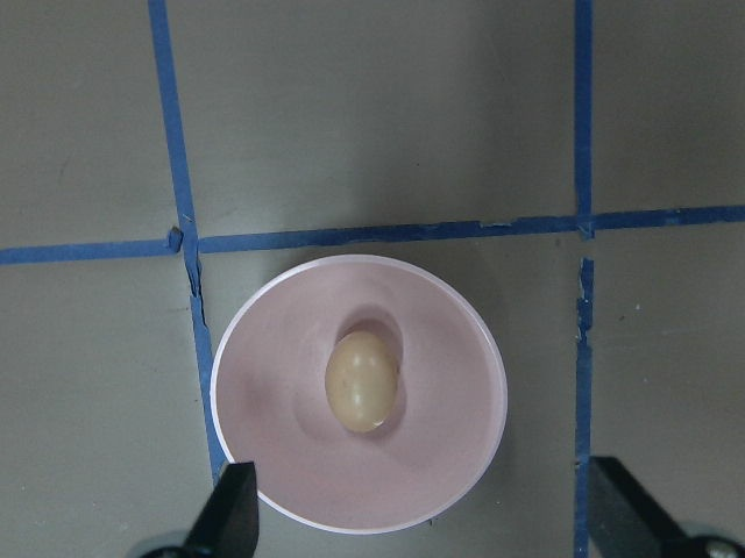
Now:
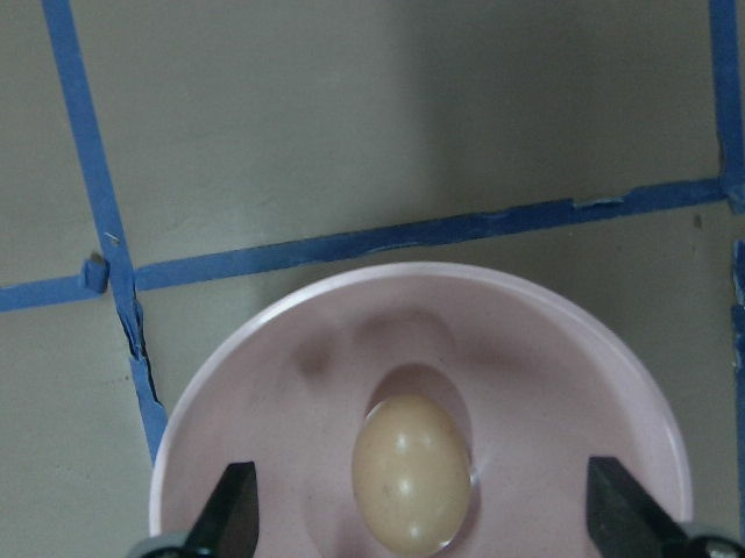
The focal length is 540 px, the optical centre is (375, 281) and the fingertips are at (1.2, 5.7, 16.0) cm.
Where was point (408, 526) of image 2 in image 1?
[356, 411]
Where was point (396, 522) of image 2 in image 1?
[349, 409]
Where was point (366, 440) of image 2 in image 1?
[335, 357]
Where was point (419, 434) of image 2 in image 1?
[368, 356]
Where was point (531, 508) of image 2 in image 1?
[434, 412]
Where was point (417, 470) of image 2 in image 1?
[364, 378]
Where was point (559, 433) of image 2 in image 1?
[453, 366]
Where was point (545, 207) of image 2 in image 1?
[462, 224]
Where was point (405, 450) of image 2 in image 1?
[358, 365]
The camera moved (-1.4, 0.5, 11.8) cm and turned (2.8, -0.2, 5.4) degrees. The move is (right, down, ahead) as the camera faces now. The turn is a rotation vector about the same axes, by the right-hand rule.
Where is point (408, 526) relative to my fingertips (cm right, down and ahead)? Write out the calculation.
Same point in image 1: (356, 411)
Lens distortion: small
Without the rotation = (356, 411) rotated by (-2.8, 0.2, -5.4) degrees = (371, 440)
Disparity in y = 440 - 526 = -86 px
Pixels from centre = 440 - 281 = 159 px
Depth = (focal length · move down - pixels from centre · move ahead) / disparity = (540 · 0.5 - 159 · 11.8) / (-86) = (270 - 1876.2) / (-86) = -1606.2 / (-86) = 18.7 cm
Right of the camera = (x - centre x) · depth / focal length = (408 - 375) · 18.7 / 540 = 1.1 cm
Down from the camera = (y - centre y) · depth / focal length = (526 - 281) · 18.7 / 540 = 8.5 cm
From the fingertips = (right, down, depth) - fingertips = (1.1, 8.5, 18.7) - (1.2, 5.7, 16.0) = (-0.1, 2.8, 2.7) cm
Between the fingers? no
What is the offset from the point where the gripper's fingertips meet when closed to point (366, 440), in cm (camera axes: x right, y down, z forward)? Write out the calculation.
Same point in image 1: (335, 357)
Lens distortion: small
Without the rotation = (335, 357) rotated by (-2.8, 0.2, -5.4) degrees = (345, 387)
Disparity in y = 387 - 440 = -53 px
Pixels from centre = 387 - 281 = 106 px
Depth = (focal length · move down - pixels from centre · move ahead) / disparity = (540 · 0.5 - 106 · 11.8) / (-53) = (270 - 1250.8) / (-53) = -980.8 / (-53) = 18.5 cm
Right of the camera = (x - centre x) · depth / focal length = (366 - 375) · 18.5 / 540 = -0.3 cm
Down from the camera = (y - centre y) · depth / focal length = (440 - 281) · 18.5 / 540 = 5.4 cm
From the fingertips = (right, down, depth) - fingertips = (-0.3, 5.4, 18.5) - (1.2, 5.7, 16.0) = (-1.5, -0.3, 2.5) cm
Between the fingers? no
